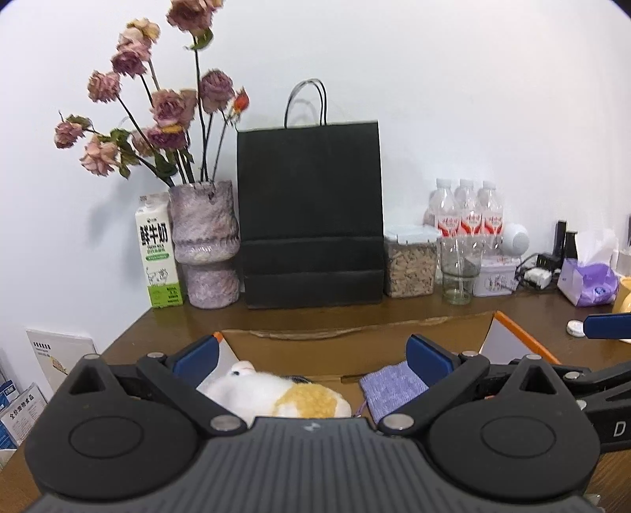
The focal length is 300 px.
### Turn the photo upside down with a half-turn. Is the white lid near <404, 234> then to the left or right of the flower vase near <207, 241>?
left

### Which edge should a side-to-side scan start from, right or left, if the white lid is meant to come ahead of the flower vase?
right

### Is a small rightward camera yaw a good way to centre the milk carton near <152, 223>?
no

